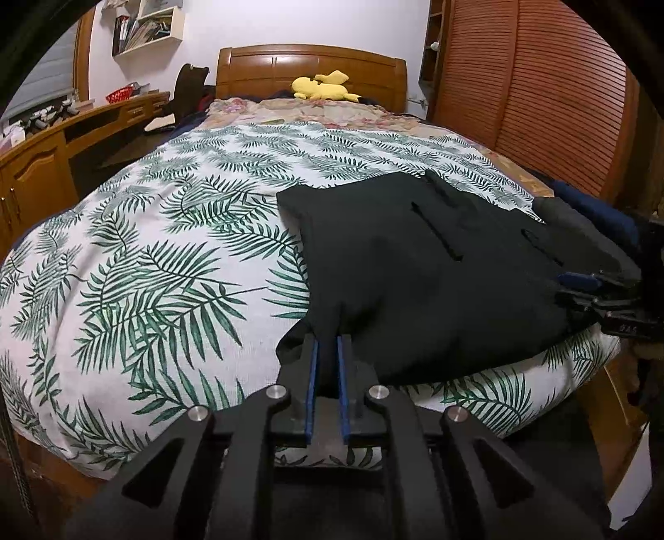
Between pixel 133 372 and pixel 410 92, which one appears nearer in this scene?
pixel 133 372

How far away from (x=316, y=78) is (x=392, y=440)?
1.972m

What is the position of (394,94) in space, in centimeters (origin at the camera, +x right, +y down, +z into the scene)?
(51.5, -145.2, 160.8)

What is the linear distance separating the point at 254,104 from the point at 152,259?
4.919 ft

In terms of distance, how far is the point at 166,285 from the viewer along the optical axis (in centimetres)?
18.1

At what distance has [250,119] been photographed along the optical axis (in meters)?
1.024

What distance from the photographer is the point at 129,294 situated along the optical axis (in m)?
0.170

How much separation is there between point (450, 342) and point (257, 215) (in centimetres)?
26.2

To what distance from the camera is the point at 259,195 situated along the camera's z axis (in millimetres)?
351

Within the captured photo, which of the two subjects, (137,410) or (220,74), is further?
(220,74)

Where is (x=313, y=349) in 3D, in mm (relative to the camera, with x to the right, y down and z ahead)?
(-7, 32, 107)

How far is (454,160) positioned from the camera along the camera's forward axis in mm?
688

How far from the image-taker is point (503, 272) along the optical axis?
18.8 centimetres

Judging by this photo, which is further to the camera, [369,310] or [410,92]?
[410,92]

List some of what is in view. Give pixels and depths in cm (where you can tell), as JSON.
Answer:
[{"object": "wooden headboard", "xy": [312, 66], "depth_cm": 139.7}, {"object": "large black garment", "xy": [416, 265], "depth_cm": 16.5}, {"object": "slatted wardrobe", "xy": [560, 103]}, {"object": "yellow plush toy", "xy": [324, 88], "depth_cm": 138.7}]

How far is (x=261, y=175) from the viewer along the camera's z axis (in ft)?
1.364

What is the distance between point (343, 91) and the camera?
141.7cm

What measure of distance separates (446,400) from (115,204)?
0.538 m
